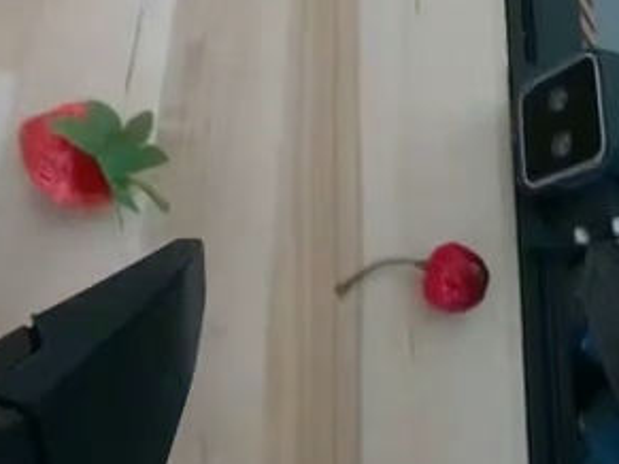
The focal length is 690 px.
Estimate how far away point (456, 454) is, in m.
0.25
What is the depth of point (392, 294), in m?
0.26
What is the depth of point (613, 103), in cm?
24.7
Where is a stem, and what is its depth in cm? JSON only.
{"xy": [345, 284], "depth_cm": 25.2}
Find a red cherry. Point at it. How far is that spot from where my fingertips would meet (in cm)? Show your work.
Where the fingertips would meet: at (399, 269), depth ≈ 11.0 cm
Red cherry: at (454, 282), depth ≈ 24.9 cm
Ahead = object depth − fingertip depth = 24.9 − 11.0 = 13.9 cm
Right of the fingertips ≈ 3.3 cm
Down from the fingertips ≈ 2.9 cm
Total distance = √(ahead² + right² + down²) = √(13.9² + 3.3² + 2.9²) = 14.6 cm
